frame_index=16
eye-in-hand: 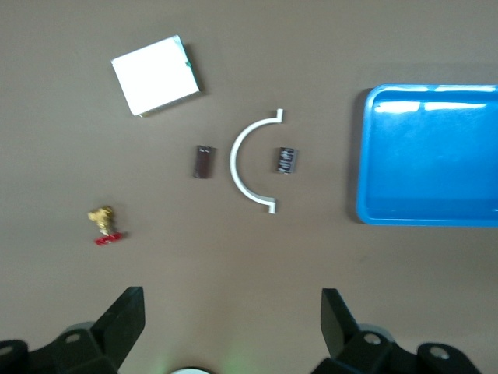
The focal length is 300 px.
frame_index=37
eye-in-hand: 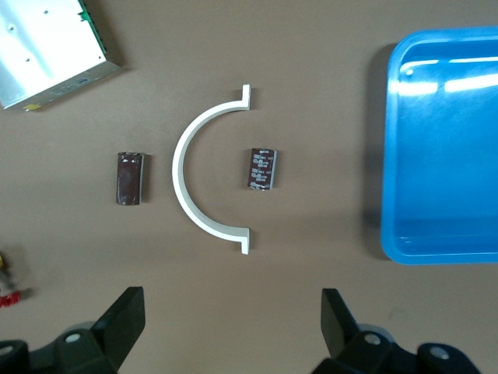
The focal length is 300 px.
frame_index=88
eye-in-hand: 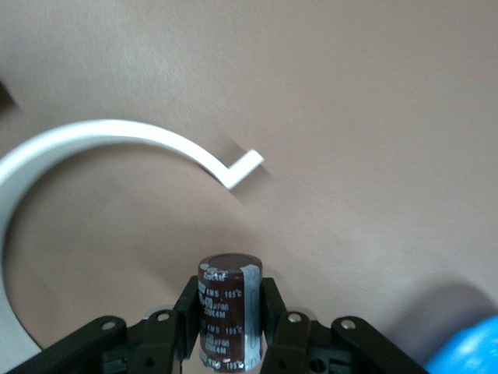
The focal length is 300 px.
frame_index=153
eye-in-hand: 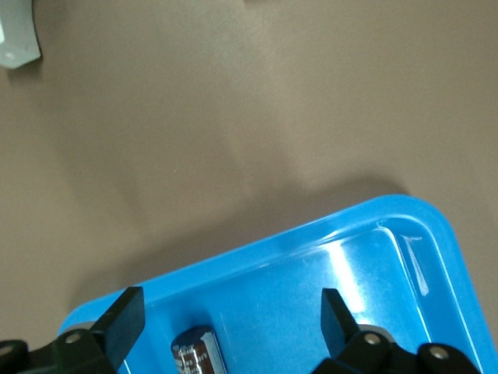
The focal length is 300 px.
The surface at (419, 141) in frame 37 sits 0.363 metres from the camera.
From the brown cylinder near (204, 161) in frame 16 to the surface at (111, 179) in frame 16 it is 0.200 metres.
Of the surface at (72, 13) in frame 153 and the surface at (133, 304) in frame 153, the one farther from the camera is the surface at (72, 13) in frame 153.
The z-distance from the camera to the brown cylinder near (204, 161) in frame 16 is 0.577 metres.
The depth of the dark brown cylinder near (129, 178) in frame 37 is 0.357 metres.
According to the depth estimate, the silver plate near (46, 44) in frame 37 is 0.318 metres from the camera.
